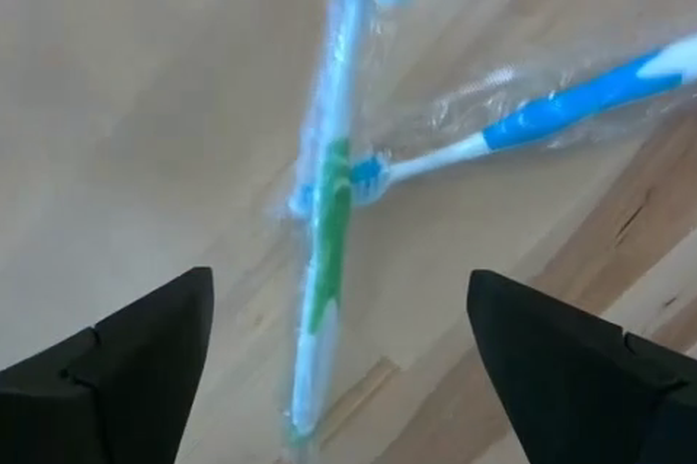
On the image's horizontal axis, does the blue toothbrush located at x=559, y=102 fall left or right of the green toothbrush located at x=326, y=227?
Right
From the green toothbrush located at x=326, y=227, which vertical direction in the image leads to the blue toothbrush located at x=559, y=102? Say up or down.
Up
